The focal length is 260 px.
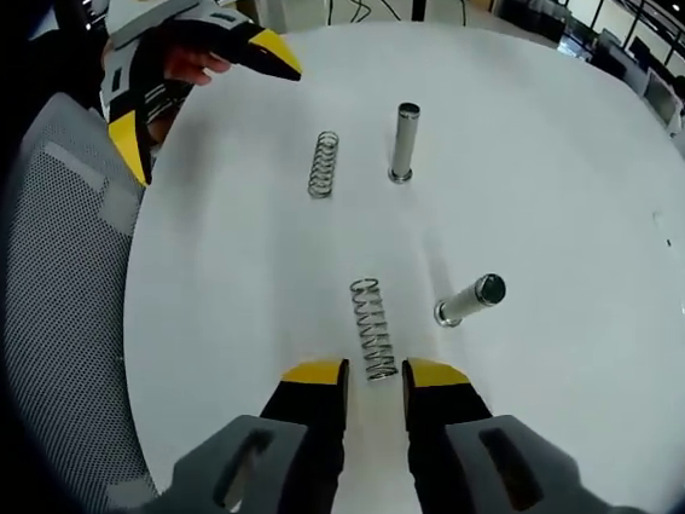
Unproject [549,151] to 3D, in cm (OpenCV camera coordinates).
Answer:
(20.5, -10.8, 18.0)

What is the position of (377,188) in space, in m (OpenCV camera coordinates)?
(0.023, -0.047, 0.168)

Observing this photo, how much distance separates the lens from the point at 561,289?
12.6 centimetres

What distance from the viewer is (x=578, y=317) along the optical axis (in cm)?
11.6

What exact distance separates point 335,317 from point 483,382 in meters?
0.090

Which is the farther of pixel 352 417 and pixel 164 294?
pixel 164 294

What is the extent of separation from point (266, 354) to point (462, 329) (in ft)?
0.354

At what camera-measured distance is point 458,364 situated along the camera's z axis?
11.8 cm

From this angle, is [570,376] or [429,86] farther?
[429,86]

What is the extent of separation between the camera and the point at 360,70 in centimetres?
24.2

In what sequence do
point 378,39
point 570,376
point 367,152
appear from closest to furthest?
point 570,376
point 367,152
point 378,39

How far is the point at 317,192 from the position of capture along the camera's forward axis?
0.554ft

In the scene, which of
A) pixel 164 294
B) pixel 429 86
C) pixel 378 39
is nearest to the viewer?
pixel 164 294

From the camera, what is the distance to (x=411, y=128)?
0.125 metres

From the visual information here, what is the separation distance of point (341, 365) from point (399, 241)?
0.264ft

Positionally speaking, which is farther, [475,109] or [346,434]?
[475,109]

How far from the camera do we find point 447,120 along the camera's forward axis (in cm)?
19.7

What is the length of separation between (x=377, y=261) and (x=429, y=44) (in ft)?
1.202

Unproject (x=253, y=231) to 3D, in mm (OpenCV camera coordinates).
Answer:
(-59, -17, 162)

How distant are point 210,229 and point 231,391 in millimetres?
110

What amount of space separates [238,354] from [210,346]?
0.067 ft

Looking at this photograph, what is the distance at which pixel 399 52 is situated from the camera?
0.854ft

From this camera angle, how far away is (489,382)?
0.363 feet
